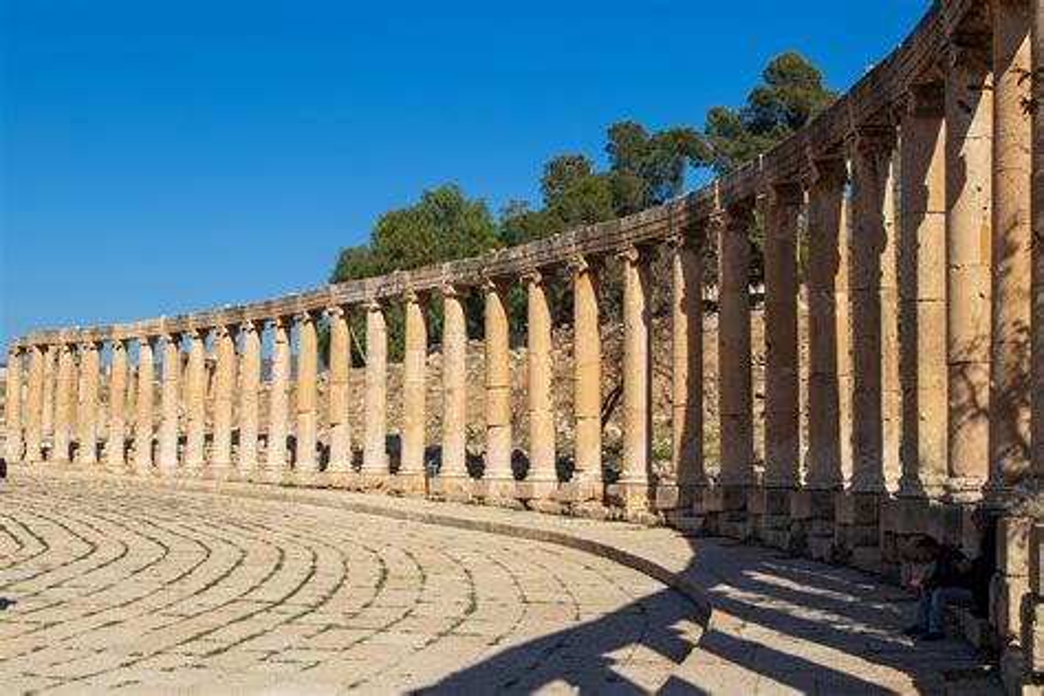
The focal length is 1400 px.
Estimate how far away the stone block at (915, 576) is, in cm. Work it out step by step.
Edges: (901, 574), (932, 573)
Physical size ≈ 31.5 cm
Size in pixels = √((932 − 901)² + (574 − 573)²) = 31 px
Distance = focal length × physical size / size in pixels = 1400 × 31.5 / 31 = 1422.6 cm
